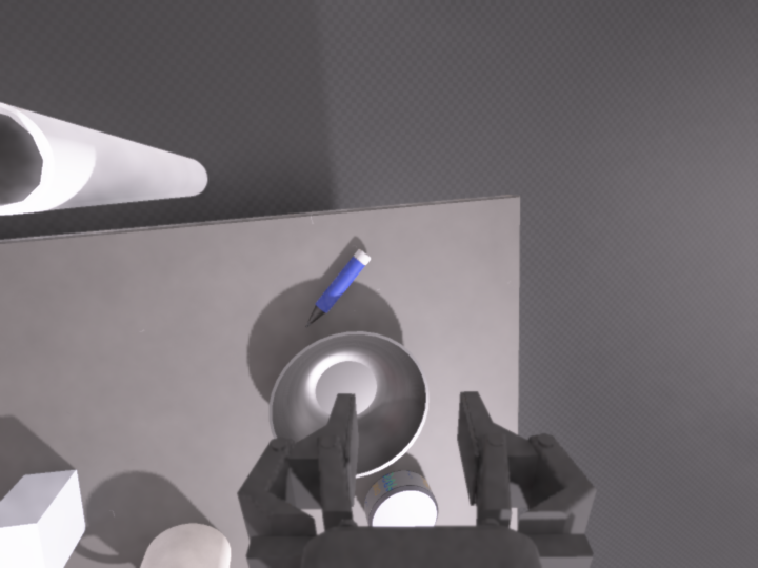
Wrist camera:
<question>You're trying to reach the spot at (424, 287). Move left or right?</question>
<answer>Right.</answer>
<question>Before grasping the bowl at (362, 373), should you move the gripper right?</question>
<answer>No.</answer>
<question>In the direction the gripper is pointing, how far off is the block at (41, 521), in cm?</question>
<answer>Roughly 11.4cm.</answer>
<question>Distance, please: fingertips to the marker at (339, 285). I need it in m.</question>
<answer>Roughly 0.277m.</answer>
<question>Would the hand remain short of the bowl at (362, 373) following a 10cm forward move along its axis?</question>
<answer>Yes.</answer>
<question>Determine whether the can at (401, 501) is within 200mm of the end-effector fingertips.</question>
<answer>No.</answer>
